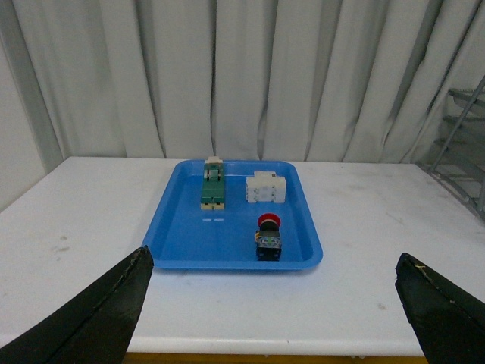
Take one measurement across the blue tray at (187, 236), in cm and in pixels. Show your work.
Real size ≈ 26.2 cm
Opposite edges: (155, 214), (310, 216)
Size in pixels = √((310 − 155)² + (216 − 214)²) = 155 px
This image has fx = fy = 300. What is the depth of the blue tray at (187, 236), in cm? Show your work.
Depth = focal length × real size / size in pixels = 300 × 26.2 / 155 = 50.7 cm
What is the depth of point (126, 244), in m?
0.495
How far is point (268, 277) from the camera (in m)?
0.440
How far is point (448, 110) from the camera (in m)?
0.662
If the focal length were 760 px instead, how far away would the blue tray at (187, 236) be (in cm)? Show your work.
Depth = focal length × real size / size in pixels = 760 × 26.2 / 155 = 128.5 cm
